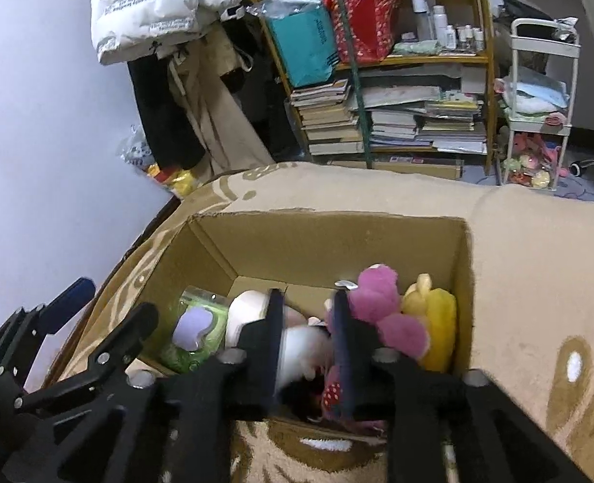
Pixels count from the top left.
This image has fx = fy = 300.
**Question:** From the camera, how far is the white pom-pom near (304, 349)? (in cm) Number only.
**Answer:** 17.5

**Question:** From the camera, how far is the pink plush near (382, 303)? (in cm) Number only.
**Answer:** 17.0

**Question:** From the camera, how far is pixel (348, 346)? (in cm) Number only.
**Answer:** 8.7

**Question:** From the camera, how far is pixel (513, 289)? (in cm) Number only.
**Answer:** 23.8

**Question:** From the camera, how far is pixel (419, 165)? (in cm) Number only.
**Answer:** 96.4

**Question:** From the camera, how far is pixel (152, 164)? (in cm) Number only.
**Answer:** 101.7

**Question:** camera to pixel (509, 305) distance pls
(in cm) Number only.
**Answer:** 22.9

